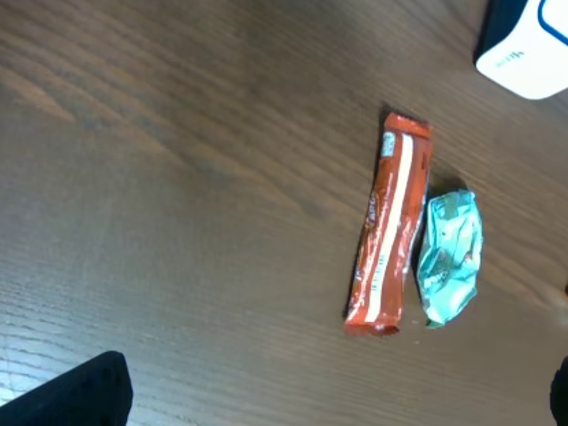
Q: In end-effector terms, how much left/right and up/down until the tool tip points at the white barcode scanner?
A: Right: 171 mm, up: 70 mm.
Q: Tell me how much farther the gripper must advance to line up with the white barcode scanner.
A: 323 mm.
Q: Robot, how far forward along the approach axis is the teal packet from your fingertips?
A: 238 mm.
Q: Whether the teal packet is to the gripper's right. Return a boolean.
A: True
